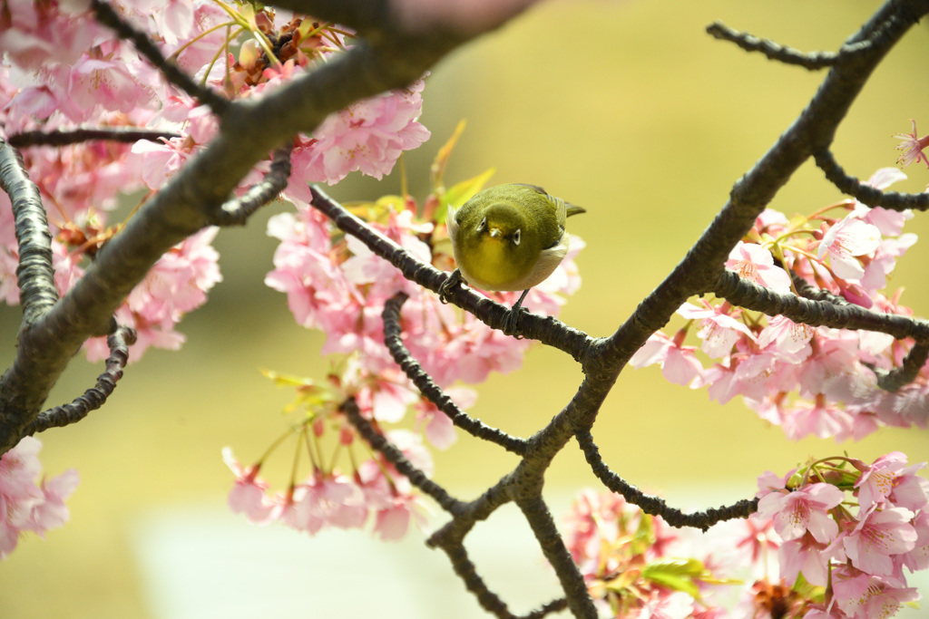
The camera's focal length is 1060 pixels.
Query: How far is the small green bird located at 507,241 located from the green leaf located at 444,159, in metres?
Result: I get 0.067 m.
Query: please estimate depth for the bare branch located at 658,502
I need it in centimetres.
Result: It's 38.7 cm away.
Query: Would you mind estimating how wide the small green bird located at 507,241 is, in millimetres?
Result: 48 mm wide.
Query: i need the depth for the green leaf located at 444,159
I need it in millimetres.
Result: Estimated at 502 mm.
